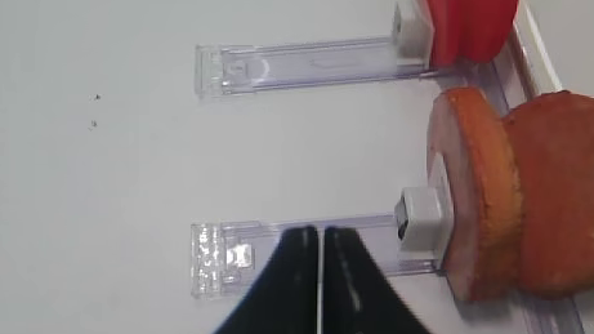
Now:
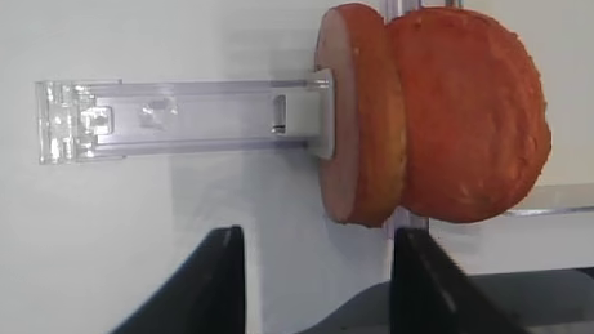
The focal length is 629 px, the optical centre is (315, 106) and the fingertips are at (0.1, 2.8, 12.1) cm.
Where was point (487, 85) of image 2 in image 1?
[584, 132]
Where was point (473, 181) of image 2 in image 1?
out of view
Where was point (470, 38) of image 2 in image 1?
[559, 106]
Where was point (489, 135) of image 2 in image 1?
out of view
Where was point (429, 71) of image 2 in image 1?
[532, 148]
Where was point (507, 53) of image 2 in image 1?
[591, 102]
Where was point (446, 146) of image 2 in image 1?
[564, 202]
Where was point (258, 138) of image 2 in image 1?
[385, 263]
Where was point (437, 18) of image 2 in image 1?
[526, 107]
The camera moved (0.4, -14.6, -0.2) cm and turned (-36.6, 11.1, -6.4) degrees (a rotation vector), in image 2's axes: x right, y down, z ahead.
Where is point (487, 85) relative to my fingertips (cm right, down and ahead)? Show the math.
Same point in image 1: (584, 132)
Lens distortion: small
Corrected for the turn = (584, 132) rotated by (36.6, -11.1, 6.4) degrees = (500, -278)
Shift in y = -278 - 85 = -363 px
Pixels from centre = -278 - 106 = -384 px
Depth = (focal length · move down - pixels from centre · move ahead) / shift = (629 · (-14.6) - (-384) · (-0.2)) / (-363) = (-9183.4 - 76.8) / (-363) = -9260.2 / (-363) = 25.5 cm
Right of the camera = (x - centre x) · depth / focal length = (487 - 315) · 25.5 / 629 = 7.0 cm
Down from the camera = (y - centre y) · depth / focal length = (85 - 106) · 25.5 / 629 = -0.9 cm
From the fingertips = (right, down, depth) - fingertips = (7.0, -0.9, 25.5) - (0.1, 2.8, 12.1) = (6.9, -3.7, 13.4) cm
Would the fingertips close on that exact spot? no
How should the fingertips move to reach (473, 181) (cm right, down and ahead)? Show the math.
Same point in image 1: out of view, so can't triangulate
Depth by eye ≈ 26.0 cm
Right of the camera = (x - centre x) · depth / focal length = (473 - 315) · 26.0 / 629 = 6.5 cm
Down from the camera = (y - centre y) · depth / focal length = (181 - 106) · 26.0 / 629 = 3.1 cm
From the fingertips = (right, down, depth) - fingertips = (6.5, 3.1, 26.0) - (0.1, 2.8, 12.1) = (6.4, 0.3, 13.9) cm
Would the fingertips close on that exact spot? no
